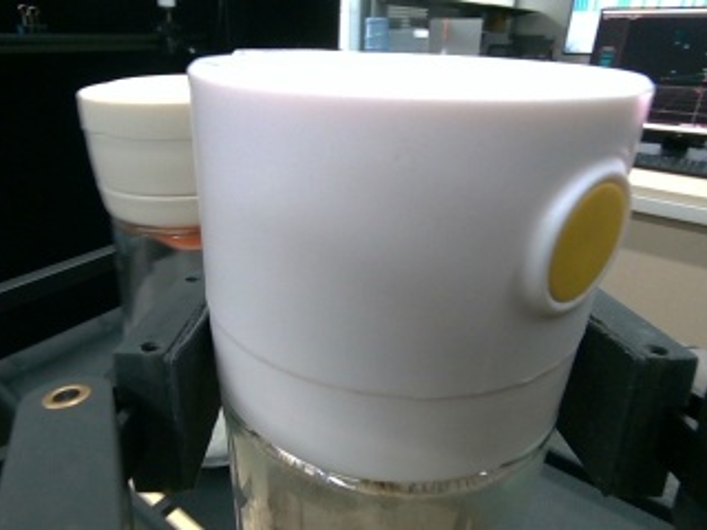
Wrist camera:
Say the depth of the point at (x=661, y=195). Reply in plain English.
Around 1.30 m.
Say the depth of the point at (x=655, y=263). Reply in plain English.
Around 1.33 m.
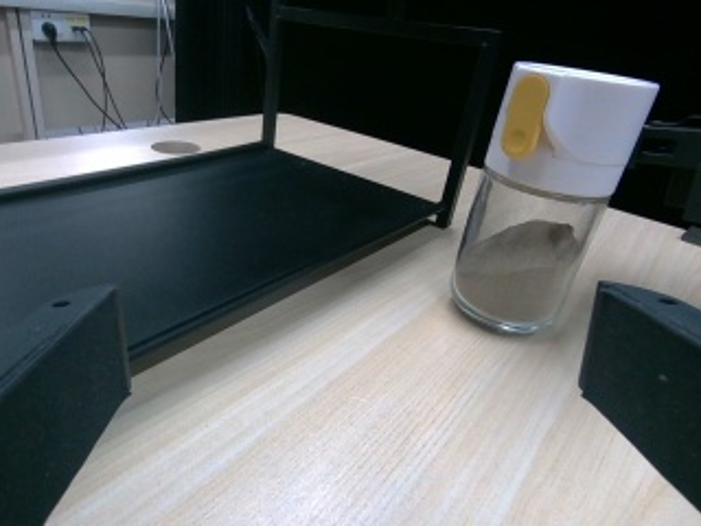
Say the depth of the point at (x=334, y=443). Reply in plain English.
Around 0.17 m.
Say the depth of the point at (x=430, y=191). Reply in plain English.
Around 0.45 m.
